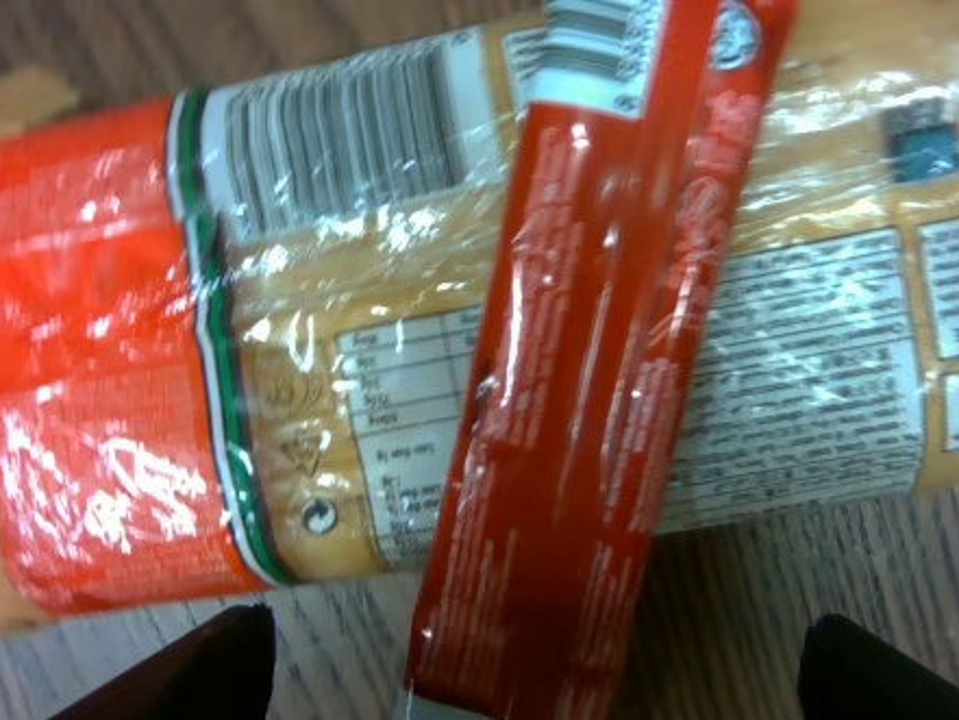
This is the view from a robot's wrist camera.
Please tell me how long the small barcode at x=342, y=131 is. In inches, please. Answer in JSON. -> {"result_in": 1.4}
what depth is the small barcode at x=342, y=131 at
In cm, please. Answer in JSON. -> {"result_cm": 10.3}
